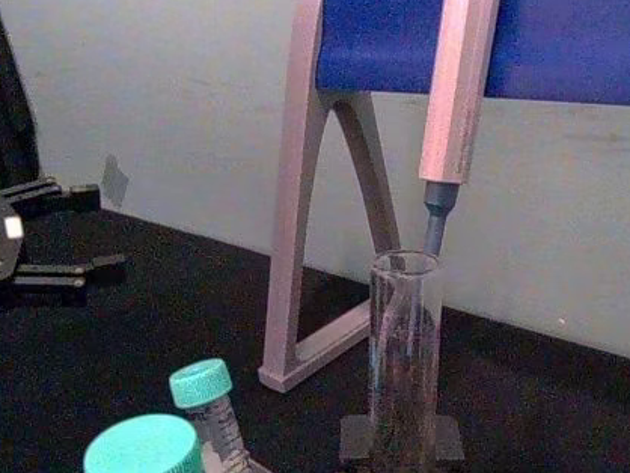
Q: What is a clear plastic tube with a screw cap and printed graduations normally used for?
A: Holding and measuring liquid samples
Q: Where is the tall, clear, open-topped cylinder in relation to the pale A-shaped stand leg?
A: The clear cylinder is next to the stand leg, to its right in the image.
Q: Estimate the camera's range to the test tube at column 404, row 383. (in millimetres) No need to be exact.
A: 129 millimetres.
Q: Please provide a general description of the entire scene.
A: The scene shows a laboratory-style arrangement on a black surface in front of a pale wall. Teal-capped containers and a clear, open-topped cylinder stand in the foreground, near a pale A-shaped support with a blue section above it. A pale instrument with a grey tip hangs above the cylinder, and black mechanical parts are visible at the left edge.
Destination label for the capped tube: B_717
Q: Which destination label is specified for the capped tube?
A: The destination label specified for the capped tube is B_717.
